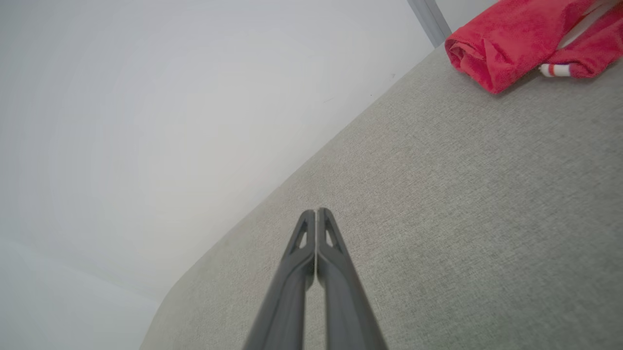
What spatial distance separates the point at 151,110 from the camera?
0.564 metres

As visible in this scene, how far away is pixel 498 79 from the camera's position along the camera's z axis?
203mm

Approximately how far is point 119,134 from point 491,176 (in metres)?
0.736

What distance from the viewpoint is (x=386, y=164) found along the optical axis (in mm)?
269

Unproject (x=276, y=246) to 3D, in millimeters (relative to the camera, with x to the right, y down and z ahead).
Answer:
(-45, 95, 317)

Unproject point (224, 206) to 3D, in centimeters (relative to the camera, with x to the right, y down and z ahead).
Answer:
(-26.5, 9.7, 73.6)

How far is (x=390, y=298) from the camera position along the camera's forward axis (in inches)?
6.96

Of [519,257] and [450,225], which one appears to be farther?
[450,225]

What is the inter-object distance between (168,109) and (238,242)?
0.375m

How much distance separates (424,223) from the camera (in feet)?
0.627

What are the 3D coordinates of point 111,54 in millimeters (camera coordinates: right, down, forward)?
(-407, -245, 477)

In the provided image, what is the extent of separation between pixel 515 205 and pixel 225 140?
23.62 inches

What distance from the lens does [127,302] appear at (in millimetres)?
961

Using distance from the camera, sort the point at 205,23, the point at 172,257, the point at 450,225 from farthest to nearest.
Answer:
1. the point at 172,257
2. the point at 205,23
3. the point at 450,225

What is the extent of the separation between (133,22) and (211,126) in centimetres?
24.9

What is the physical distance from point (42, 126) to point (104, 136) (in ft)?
0.374

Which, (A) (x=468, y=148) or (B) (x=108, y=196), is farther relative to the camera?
(B) (x=108, y=196)

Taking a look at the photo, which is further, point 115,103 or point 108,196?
point 108,196

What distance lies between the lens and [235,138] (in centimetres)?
62.5

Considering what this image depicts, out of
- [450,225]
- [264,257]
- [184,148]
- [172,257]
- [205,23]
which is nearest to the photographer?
[450,225]

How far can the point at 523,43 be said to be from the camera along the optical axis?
198 mm

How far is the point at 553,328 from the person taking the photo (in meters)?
0.113

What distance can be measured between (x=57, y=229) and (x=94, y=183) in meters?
0.229
